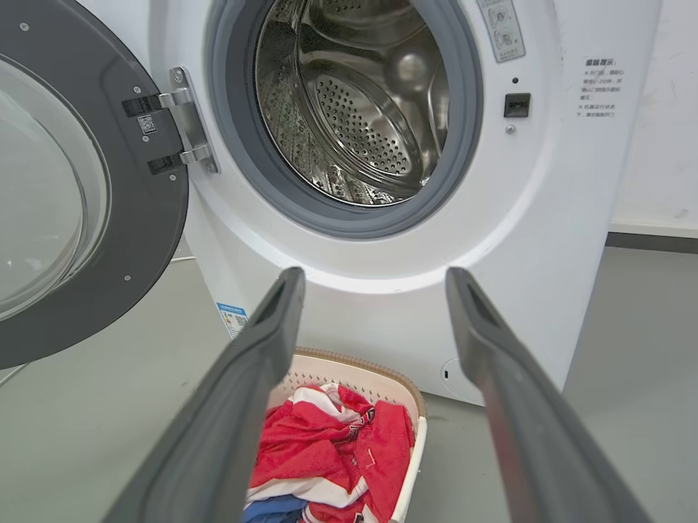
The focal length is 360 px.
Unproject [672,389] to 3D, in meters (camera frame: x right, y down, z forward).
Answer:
(0.547, 0.219, 0.562)

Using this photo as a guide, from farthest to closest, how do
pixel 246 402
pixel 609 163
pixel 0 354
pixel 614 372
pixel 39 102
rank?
pixel 614 372 > pixel 0 354 > pixel 39 102 > pixel 609 163 > pixel 246 402

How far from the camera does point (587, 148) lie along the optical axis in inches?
12.07

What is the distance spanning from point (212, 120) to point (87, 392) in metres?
0.66

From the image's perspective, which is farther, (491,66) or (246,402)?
(491,66)

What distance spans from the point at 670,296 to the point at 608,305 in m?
0.14

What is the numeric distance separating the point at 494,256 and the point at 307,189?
0.29 metres

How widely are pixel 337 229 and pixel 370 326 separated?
166 mm

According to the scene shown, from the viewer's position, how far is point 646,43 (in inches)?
9.85

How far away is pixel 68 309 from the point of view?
0.48 meters

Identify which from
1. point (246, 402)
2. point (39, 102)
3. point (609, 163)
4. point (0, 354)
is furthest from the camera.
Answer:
point (0, 354)

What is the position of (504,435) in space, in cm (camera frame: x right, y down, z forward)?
(3.0, 3.4, 6.8)

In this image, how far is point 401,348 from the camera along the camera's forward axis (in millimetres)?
562

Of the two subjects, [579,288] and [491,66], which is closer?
[491,66]

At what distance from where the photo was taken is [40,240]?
0.43 m

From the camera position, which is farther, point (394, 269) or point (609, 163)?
point (394, 269)

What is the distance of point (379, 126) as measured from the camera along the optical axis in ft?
2.56

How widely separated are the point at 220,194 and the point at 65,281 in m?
0.23

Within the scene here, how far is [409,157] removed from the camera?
0.79m

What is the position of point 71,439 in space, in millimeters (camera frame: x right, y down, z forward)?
(-518, 333, 682)

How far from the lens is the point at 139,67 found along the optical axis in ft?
1.42

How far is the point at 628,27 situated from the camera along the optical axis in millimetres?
251

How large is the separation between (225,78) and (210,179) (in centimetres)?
15.4
